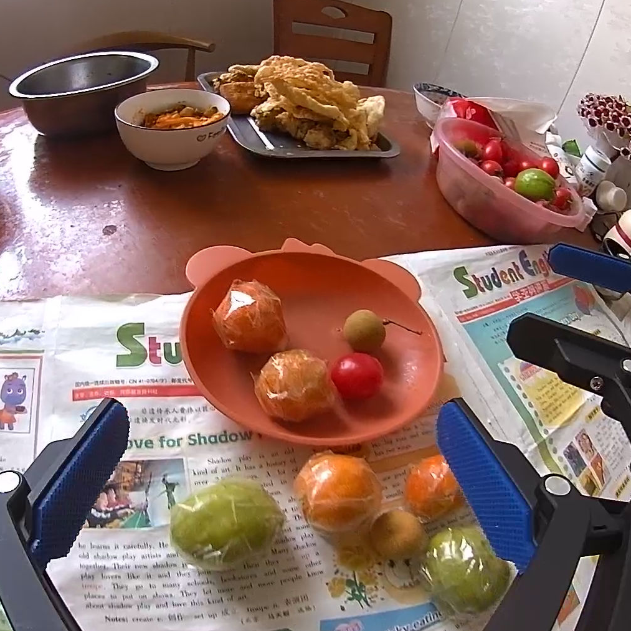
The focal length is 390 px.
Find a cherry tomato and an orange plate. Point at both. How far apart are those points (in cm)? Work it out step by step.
Cherry tomato: at (359, 375), depth ≈ 20.7 cm
Orange plate: at (320, 286), depth ≈ 26.5 cm
Offset across the image ≈ 5.4 cm
Depth offset = 26.5 − 20.7 = 5.8 cm
Distance = √(offset across the image² + depth offset²) = √(5.4² + 5.8²) = 7.9 cm
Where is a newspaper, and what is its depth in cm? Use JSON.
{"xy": [337, 620], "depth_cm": 13.7}
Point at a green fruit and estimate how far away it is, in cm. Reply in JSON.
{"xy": [227, 522], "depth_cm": 13.4}
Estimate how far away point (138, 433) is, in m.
0.185
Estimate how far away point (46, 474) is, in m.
0.070
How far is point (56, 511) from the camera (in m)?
0.065
